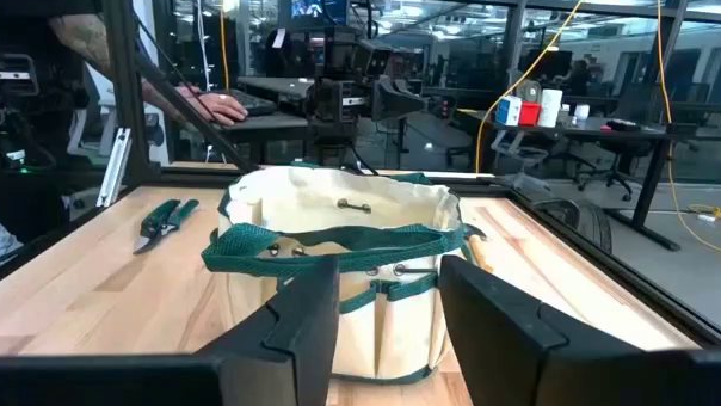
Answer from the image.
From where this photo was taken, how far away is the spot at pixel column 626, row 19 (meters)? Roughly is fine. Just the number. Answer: 3.59
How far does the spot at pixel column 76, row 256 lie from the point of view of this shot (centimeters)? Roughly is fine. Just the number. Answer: 48
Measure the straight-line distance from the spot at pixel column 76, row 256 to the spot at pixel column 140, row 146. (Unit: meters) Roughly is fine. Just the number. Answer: 0.30
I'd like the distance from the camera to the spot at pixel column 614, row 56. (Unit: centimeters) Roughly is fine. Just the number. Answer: 364
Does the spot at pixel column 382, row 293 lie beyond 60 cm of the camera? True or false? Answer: False
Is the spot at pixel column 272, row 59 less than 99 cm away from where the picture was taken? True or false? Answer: False
